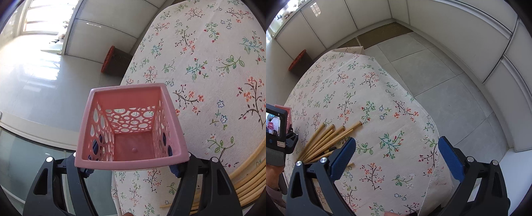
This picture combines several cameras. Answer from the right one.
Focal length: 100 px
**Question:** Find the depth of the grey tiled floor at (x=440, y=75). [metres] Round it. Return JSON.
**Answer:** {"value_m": 0.52}

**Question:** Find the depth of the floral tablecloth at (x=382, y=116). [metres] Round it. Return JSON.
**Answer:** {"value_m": 0.20}

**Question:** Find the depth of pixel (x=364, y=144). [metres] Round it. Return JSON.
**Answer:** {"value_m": 0.19}

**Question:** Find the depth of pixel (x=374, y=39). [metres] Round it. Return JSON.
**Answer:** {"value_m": 0.77}

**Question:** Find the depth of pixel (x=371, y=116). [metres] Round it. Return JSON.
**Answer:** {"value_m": 0.21}

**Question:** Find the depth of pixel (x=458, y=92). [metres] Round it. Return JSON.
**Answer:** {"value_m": 0.47}

